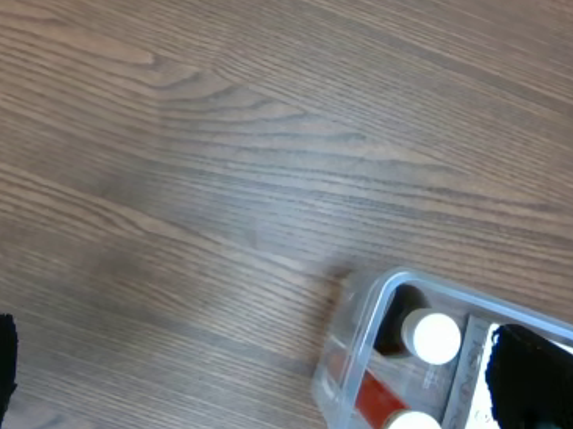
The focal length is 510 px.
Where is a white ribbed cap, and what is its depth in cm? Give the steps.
Position in the image: (431, 334)
Opposite edges: (410, 314), (453, 357)
Apparent size = √((453 − 410)² + (357 − 314)²) = 61 px
Real size ≈ 3.5 cm
Distance from the camera = focal length × real size / apparent size = 510 × 3.5 / 61 = 29.3 cm
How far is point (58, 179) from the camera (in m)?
0.393
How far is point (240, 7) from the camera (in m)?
0.426
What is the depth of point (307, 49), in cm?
43.0
